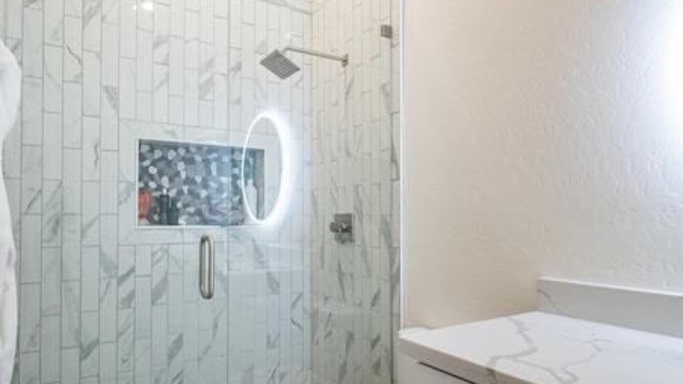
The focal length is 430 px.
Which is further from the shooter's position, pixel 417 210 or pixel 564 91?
pixel 417 210

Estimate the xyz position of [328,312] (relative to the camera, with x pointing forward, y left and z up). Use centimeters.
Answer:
(218, 6, -61)

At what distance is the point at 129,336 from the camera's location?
202 centimetres

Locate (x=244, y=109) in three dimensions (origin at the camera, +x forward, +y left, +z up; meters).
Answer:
(2.13, 0.47, 0.40)

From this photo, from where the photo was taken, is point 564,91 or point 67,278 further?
point 67,278

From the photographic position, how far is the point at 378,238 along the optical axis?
1985 mm

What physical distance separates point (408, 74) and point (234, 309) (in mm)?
1387

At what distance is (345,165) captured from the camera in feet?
6.90

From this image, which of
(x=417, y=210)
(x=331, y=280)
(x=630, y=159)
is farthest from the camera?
(x=331, y=280)

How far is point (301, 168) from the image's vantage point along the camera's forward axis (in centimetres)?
215

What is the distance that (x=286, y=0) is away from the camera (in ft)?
7.36

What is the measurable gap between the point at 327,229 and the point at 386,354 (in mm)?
652

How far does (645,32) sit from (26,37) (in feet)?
7.57

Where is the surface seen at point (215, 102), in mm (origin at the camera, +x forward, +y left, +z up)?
(2192, 632, 450)

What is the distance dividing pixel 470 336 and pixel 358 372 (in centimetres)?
125

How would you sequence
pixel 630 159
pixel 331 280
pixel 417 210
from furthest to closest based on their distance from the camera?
pixel 331 280, pixel 417 210, pixel 630 159

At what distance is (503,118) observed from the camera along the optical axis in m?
1.44

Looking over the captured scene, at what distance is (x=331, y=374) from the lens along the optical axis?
85.0 inches

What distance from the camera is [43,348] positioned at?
189cm

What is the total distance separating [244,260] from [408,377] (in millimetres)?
942

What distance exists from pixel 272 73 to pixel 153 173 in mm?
751

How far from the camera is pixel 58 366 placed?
1.90 metres

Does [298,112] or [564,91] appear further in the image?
[298,112]
